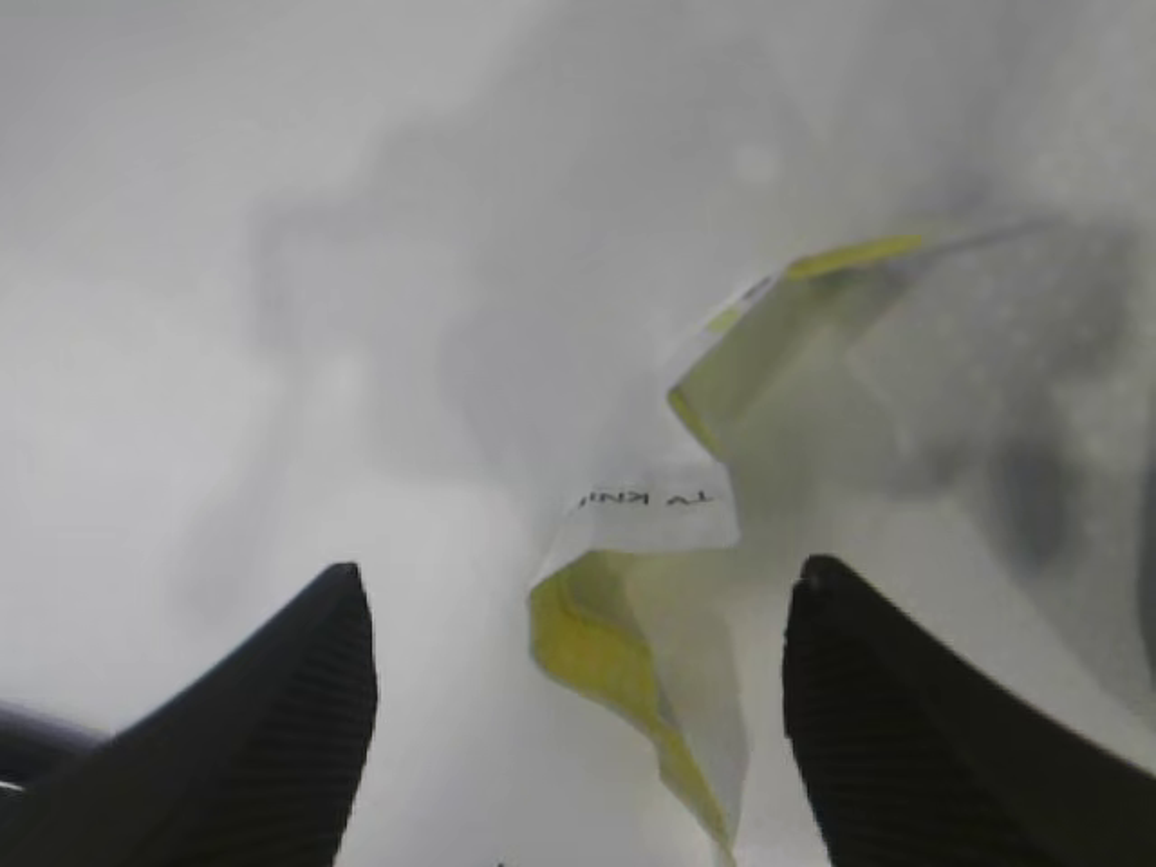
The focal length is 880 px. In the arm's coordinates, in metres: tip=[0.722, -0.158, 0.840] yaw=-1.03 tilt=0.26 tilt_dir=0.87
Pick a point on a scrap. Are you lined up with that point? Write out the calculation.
Scrap: at (661, 512)
Where the gripper would land: (588, 499)
Offset right in the image ≈ 0.013 m
Offset up in the image ≈ -0.003 m
Image right, in the arm's axes = (cos(yaw), sin(yaw)) = (cos(-1.03), sin(-1.03)) = (0.515, -0.857)
Image up, in the arm's axes = (-sin(yaw), cos(yaw)) = (0.857, 0.515)
Move = offset right × image right + offset up × image up = 0.013 × (0.515, -0.857) + (-0.003) × (0.857, 0.515) = (0.004, -0.013) m
New position = tip + move = (0.722, -0.158) + (0.004, -0.013) = (0.726, -0.171) m
Length of the move = √(0.004² + (-0.013)²) = 0.014 m
Lined up (within 0.02 m)? 0.014 < 0.02, so yes
